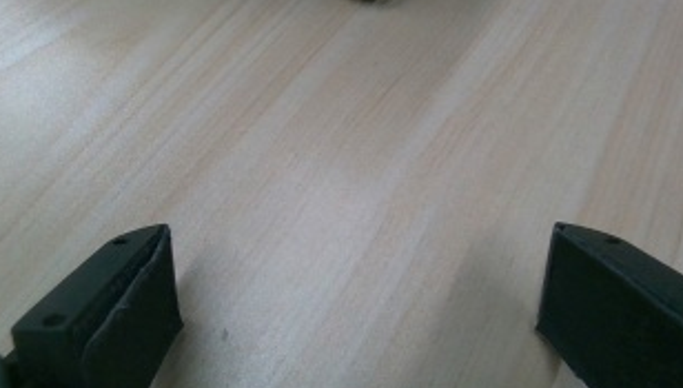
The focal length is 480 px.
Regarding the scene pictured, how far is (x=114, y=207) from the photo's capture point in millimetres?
118

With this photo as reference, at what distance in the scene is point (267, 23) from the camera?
15.6 centimetres

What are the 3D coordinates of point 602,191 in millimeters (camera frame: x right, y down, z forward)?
(66, 0, 127)

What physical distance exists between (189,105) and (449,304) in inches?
3.50

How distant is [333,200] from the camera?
0.12m

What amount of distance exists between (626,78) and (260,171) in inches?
4.37

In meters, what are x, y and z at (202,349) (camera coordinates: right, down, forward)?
(-0.030, 0.034, 0.101)

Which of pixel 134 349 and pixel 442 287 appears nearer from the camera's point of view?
pixel 134 349

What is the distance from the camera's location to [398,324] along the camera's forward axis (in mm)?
106

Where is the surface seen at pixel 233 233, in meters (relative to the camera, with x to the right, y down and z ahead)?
(-0.026, 0.010, 0.116)

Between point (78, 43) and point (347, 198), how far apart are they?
100mm

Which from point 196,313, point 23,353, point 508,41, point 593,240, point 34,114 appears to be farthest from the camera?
point 508,41

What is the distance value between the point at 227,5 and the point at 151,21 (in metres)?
0.03

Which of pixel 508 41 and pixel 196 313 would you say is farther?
pixel 508 41

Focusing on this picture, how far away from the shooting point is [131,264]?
75 millimetres

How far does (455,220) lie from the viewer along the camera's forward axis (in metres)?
0.12

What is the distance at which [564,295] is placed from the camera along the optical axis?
7.8 centimetres

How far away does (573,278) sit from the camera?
76mm

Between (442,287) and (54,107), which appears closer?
(442,287)

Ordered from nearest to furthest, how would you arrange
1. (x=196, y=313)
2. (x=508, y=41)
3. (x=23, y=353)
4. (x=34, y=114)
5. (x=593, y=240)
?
(x=23, y=353)
(x=593, y=240)
(x=196, y=313)
(x=34, y=114)
(x=508, y=41)

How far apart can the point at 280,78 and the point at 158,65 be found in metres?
0.04

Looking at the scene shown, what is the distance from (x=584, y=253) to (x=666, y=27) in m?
0.13

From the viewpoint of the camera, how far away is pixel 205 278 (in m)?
0.11
